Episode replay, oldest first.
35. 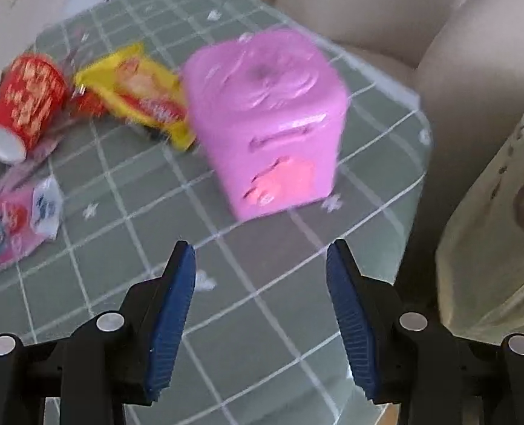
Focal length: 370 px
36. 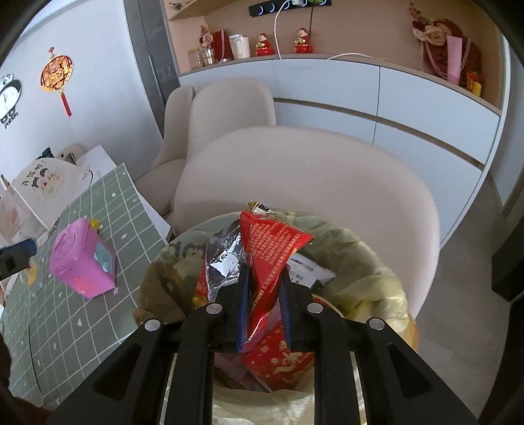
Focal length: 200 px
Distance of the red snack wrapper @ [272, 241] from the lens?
The red snack wrapper @ [272, 241] appears at a camera distance of 11.7 cm.
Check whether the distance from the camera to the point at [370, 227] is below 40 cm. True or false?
true
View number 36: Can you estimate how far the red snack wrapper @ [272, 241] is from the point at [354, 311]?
From the point at [354, 311] to the red snack wrapper @ [272, 241] it is 10.7 cm.
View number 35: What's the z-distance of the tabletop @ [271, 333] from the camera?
The z-distance from the camera to the tabletop @ [271, 333] is 20.7 cm.
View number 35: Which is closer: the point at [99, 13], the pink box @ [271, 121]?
Checking the point at [99, 13] against the pink box @ [271, 121], the one with less depth is the pink box @ [271, 121].
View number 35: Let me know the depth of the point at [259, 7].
The image puts the point at [259, 7] at a depth of 39.4 cm.
